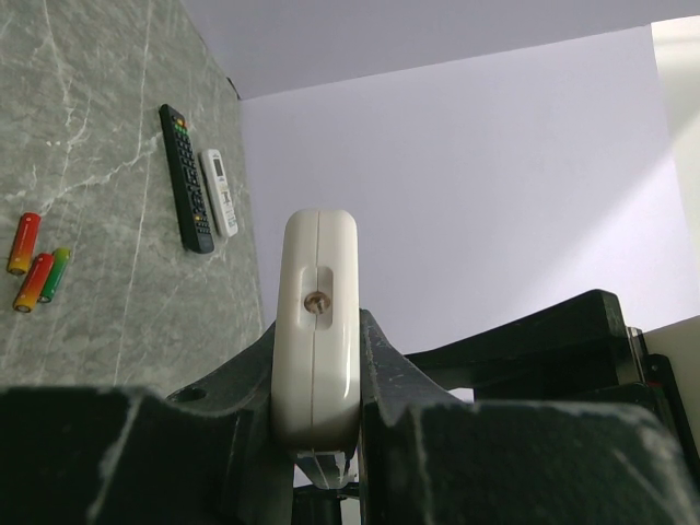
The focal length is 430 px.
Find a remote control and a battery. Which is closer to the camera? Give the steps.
Remote control: pixel (195, 232), depth: about 51.7 cm
Battery: pixel (61, 254), depth: about 30.8 cm
Comparison: 30.8 < 51.7
Closer: battery
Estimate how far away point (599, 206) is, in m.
0.86
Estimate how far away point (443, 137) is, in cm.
89.3
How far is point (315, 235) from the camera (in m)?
0.10
